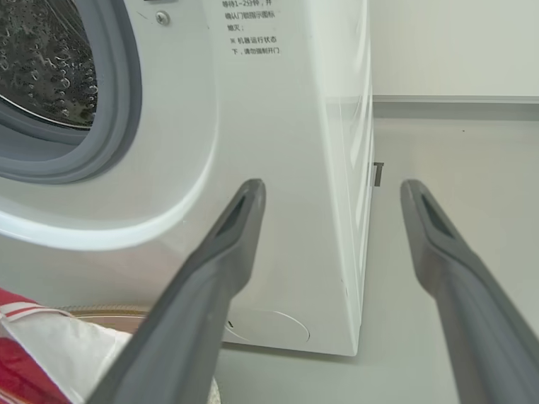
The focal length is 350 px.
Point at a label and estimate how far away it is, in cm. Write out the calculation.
Location: (248, 0)
Edges: (222, 16), (277, 7)
Apparent span = √((277 − 222)² + (16 − 7)²) = 56 px
Real span ≈ 3.2 cm
Distance = focal length × real span / apparent span = 350 × 3.2 / 56 = 20.0 cm
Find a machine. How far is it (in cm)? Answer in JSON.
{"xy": [119, 44], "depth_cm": 23.1}
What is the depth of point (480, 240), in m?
0.601
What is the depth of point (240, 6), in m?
0.188
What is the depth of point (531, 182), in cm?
69.6
